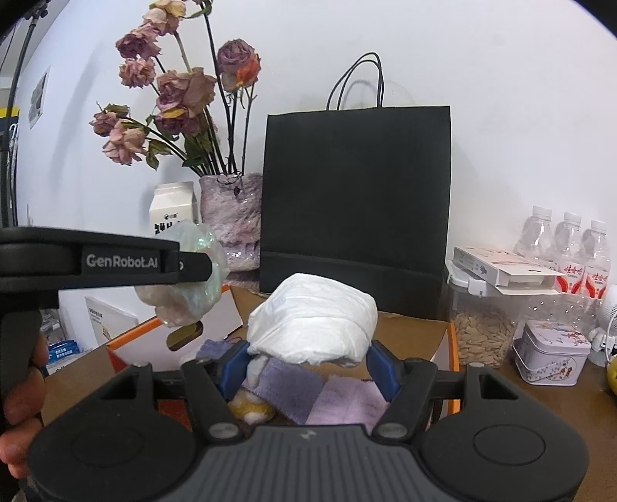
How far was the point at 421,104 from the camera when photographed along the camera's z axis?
363 millimetres

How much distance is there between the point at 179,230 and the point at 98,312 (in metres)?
1.056

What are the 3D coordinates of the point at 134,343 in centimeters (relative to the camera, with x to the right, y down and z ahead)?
(-19.9, 7.4, 27.6)

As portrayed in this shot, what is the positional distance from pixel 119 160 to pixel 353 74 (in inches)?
15.44

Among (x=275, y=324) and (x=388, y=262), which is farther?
(x=388, y=262)

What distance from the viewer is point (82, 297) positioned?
3.142 ft

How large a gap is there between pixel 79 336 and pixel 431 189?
161.5 cm

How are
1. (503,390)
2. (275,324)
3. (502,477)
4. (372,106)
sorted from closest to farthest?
(502,477) < (503,390) < (275,324) < (372,106)

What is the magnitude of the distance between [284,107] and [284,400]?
46.0 centimetres

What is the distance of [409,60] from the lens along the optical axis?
1.121 ft

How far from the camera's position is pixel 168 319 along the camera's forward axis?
173 millimetres

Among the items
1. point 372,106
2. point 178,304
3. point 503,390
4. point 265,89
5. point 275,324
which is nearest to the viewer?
point 503,390

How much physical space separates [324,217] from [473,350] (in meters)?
0.267

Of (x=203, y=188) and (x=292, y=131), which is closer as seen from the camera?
(x=292, y=131)

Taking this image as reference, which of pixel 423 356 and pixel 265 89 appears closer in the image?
pixel 423 356

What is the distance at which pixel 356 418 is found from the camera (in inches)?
7.33

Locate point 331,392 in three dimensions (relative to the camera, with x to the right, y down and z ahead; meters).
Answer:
(0.017, 0.088, 0.211)

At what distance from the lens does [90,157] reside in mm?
709

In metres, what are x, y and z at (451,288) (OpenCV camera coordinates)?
(0.176, 0.013, 0.327)

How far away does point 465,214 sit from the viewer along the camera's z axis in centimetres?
38.9

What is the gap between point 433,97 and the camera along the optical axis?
351 mm

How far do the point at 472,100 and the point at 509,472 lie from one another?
0.477m

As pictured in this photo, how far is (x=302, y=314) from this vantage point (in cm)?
12.6
